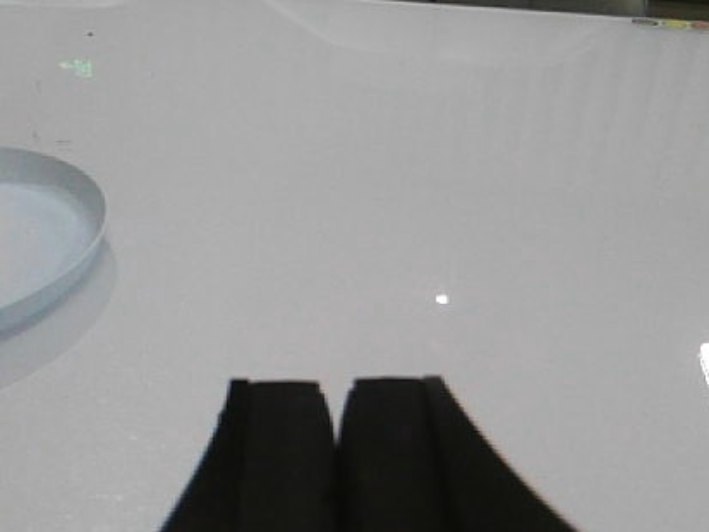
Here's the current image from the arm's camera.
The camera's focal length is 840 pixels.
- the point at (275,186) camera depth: 51.9 centimetres.
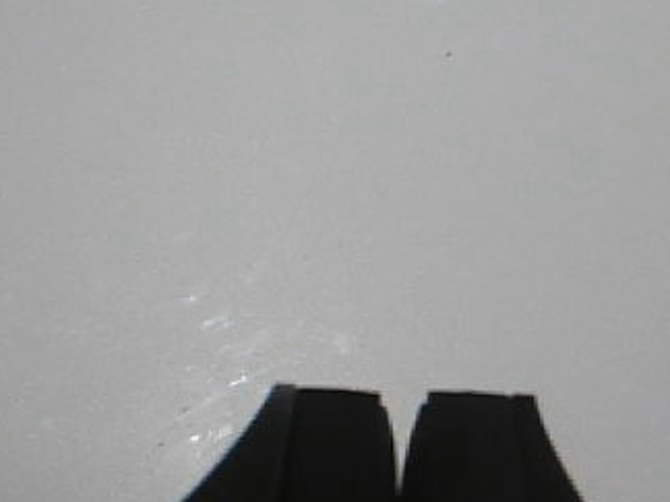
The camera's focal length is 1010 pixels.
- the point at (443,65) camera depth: 56.0 centimetres.
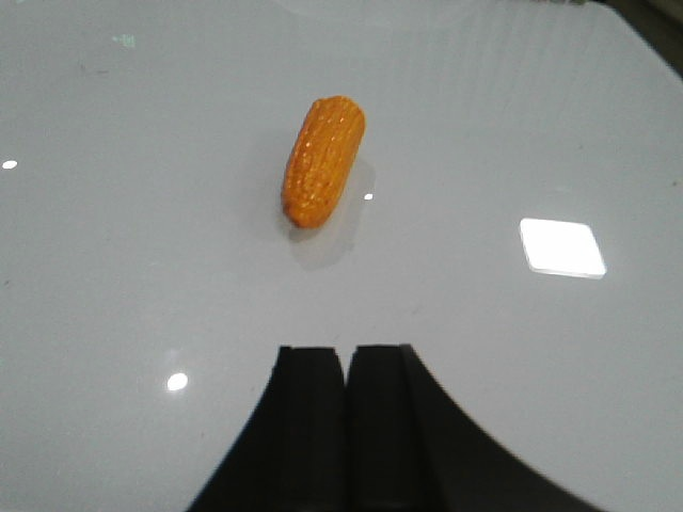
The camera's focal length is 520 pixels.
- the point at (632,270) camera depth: 35.0 centimetres.
